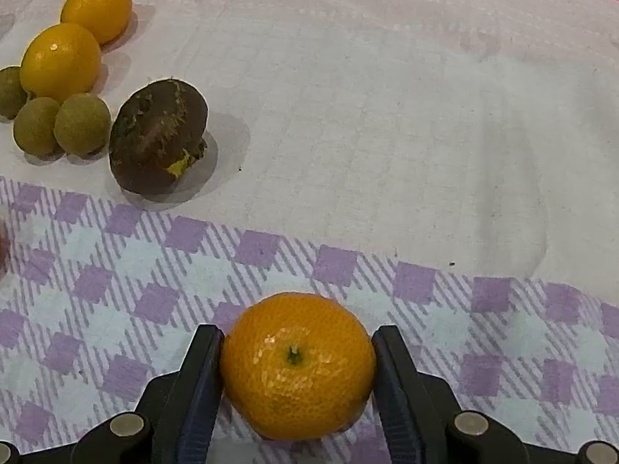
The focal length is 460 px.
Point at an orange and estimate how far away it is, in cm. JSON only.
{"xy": [296, 358], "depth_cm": 9.9}
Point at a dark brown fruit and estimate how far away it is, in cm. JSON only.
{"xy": [157, 135], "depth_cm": 13.8}
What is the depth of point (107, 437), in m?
0.07
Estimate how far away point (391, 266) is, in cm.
14.2
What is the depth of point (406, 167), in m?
0.16
